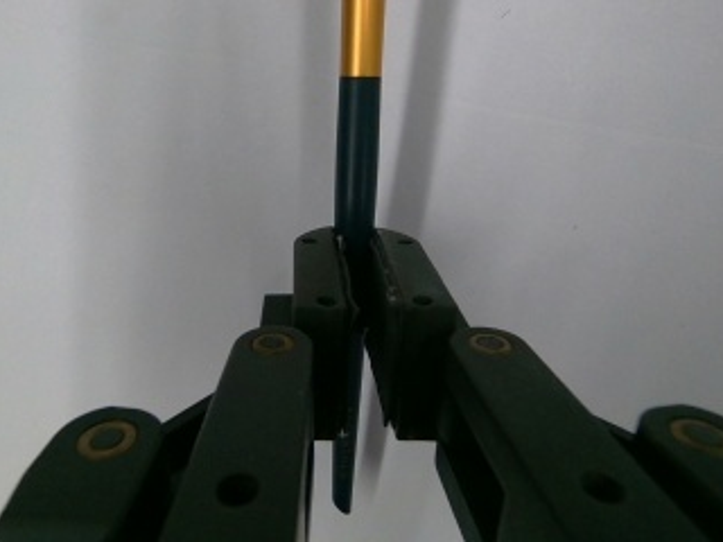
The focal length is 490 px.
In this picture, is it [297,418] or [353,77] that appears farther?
[353,77]

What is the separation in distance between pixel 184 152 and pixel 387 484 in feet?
0.364

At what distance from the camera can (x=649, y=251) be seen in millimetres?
123

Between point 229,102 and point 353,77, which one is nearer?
point 353,77

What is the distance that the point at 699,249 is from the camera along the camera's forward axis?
0.122 meters

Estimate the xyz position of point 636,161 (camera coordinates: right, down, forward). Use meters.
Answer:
(0.063, -0.025, 0.118)

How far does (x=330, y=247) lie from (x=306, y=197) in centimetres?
3.6

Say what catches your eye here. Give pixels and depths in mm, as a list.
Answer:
- dark shaft [358,136]: 87 mm

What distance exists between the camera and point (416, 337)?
7.6 cm

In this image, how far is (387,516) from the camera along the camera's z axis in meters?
0.150

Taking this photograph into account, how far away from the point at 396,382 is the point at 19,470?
0.155m

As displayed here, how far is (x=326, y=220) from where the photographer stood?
12.6cm

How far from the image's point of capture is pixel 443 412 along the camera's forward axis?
0.075m

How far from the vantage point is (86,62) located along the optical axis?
11.9cm

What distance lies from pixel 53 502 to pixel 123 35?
11.2cm

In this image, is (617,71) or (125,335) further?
(125,335)

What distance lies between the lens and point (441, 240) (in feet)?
0.411

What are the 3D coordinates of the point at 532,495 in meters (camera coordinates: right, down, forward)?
(0.016, 0.022, 0.049)
